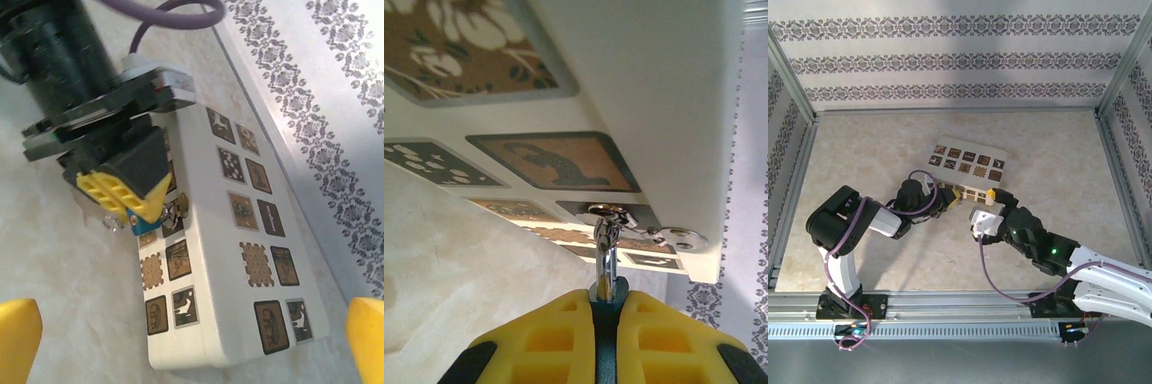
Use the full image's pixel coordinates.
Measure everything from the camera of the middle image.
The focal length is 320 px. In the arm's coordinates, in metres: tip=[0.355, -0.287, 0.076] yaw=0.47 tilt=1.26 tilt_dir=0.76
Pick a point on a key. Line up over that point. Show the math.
Key: at (606, 268)
Where the gripper would land: (450, 280)
Offset right in the picture ≈ -0.006 m (measured parallel to the ground, though from here the point appears right of the landing spot)
Offset up in the picture ≈ 0.015 m
Picture right, in the arm's axes = (cos(yaw), sin(yaw)) = (cos(0.47), sin(0.47)) = (0.892, 0.453)
Picture up, in the arm's axes = (-sin(yaw), cos(yaw)) = (-0.453, 0.892)
Move = offset right * picture right + offset up * picture up = -0.006 * (0.892, 0.453) + 0.015 * (-0.453, 0.892) = (-0.012, 0.011) m
New position = tip + move = (0.355, -0.287) + (-0.012, 0.011) = (0.343, -0.276) m
Length of the move = sqrt((-0.012)^2 + 0.011^2) = 0.016 m
Lined up to begin with (within 0.02 m)? 0.016 < 0.02, so yes
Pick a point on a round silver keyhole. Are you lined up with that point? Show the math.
Round silver keyhole: at (607, 212)
Where the gripper would land: (450, 280)
Offset right in the picture ≈ -0.003 m
Offset up in the picture ≈ 0.031 m
Picture right, in the arm's axes = (cos(yaw), sin(yaw)) = (cos(0.47), sin(0.47)) = (0.892, 0.453)
Picture up, in the arm's axes = (-sin(yaw), cos(yaw)) = (-0.453, 0.892)
Move = offset right * picture right + offset up * picture up = -0.003 * (0.892, 0.453) + 0.031 * (-0.453, 0.892) = (-0.017, 0.026) m
New position = tip + move = (0.355, -0.287) + (-0.017, 0.026) = (0.338, -0.261) m
Length of the move = sqrt((-0.017)^2 + 0.026^2) = 0.031 m
Lined up (within 0.02 m)? 0.031 >= 0.02, so no
